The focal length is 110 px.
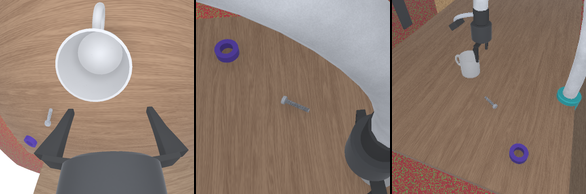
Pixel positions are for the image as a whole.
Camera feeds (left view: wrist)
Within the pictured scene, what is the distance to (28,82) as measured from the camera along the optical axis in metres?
0.246

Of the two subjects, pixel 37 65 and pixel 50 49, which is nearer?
pixel 50 49

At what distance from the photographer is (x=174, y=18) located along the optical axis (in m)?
0.133

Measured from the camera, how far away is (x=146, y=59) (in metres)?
0.186

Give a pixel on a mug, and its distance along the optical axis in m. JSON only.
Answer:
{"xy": [94, 61], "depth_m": 0.199}

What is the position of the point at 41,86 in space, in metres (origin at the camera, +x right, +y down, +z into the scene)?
(-0.132, -0.024, 0.247)

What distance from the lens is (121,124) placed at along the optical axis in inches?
11.09

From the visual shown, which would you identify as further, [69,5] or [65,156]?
[65,156]

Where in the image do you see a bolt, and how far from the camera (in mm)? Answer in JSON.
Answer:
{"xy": [48, 122], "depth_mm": 293}

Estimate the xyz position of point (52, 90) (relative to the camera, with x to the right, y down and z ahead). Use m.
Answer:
(-0.103, -0.015, 0.249)

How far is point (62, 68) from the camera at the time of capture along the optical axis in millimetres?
134

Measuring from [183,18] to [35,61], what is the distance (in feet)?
1.022

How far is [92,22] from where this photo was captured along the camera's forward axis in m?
0.102

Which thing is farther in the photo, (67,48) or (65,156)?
(65,156)

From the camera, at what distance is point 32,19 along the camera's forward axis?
0.163 meters

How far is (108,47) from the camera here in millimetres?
180

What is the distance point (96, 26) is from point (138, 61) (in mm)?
116

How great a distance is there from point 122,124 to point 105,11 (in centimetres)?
25.6

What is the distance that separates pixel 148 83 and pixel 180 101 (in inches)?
4.25
